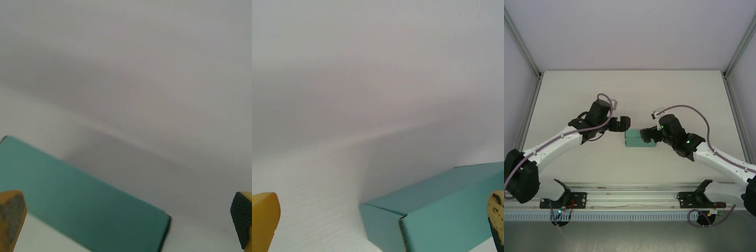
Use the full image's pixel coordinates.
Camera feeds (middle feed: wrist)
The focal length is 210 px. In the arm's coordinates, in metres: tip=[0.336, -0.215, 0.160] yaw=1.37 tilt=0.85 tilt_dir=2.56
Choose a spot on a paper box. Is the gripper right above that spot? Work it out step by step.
Paper box: at (461, 194)
Spot straight below the gripper: (331, 196)
Gap right in the picture ≈ 0.085 m
Gap up in the picture ≈ 0.002 m
Picture right, in the arm's axes = (cos(yaw), sin(yaw)) = (cos(1.37), sin(1.37)) = (0.199, 0.980)
Picture up, in the arm's axes = (-sin(yaw), cos(yaw)) = (-0.980, 0.199)
Move = gap right × picture right + gap up × picture up = 0.085 × (0.199, 0.980) + 0.002 × (-0.980, 0.199) = (0.015, 0.084) m
Goal = tip + move = (0.336, -0.215) + (0.015, 0.084) = (0.351, -0.131) m
Distance to move = √(0.015² + 0.084²) = 0.085 m
Lined up (within 0.02 m)? 0.085 ≥ 0.02, so no
